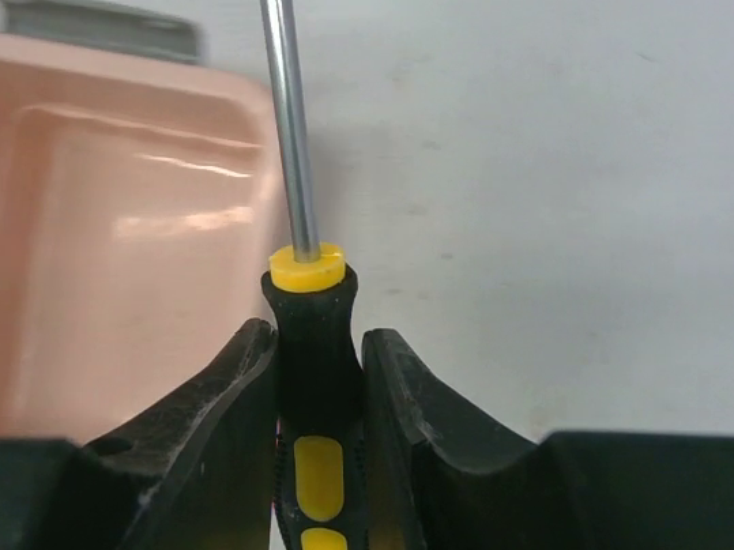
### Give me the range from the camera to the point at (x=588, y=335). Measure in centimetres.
~39.3 centimetres

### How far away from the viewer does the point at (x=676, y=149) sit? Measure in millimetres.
~382 millimetres

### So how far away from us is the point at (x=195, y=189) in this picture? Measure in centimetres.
~38.5 centimetres

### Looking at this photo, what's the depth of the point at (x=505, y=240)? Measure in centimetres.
~38.9 centimetres

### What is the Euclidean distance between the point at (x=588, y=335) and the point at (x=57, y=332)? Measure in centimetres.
~35.7 centimetres

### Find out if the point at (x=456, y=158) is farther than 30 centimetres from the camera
yes

